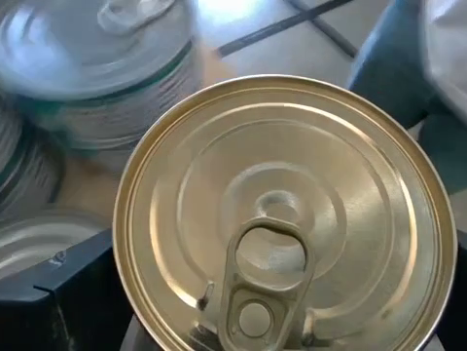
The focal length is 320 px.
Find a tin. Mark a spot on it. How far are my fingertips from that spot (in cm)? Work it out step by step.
Where the fingertips would meet: pixel (283, 230), depth ≈ 10.9 cm
Tin: pixel (284, 233), depth ≈ 7.9 cm
Ahead = object depth - fingertip depth = 7.9 - 10.9 = -3.0 cm
Right of the fingertips ≈ -0.3 cm
Down from the fingertips ≈ -0.4 cm
Distance = √(ahead² + right² + down²) = √((-3.0)² + (-0.3)² + (-0.4)²) = 3.0 cm
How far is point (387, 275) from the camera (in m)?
0.075
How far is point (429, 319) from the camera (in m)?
0.070
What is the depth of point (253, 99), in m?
0.092
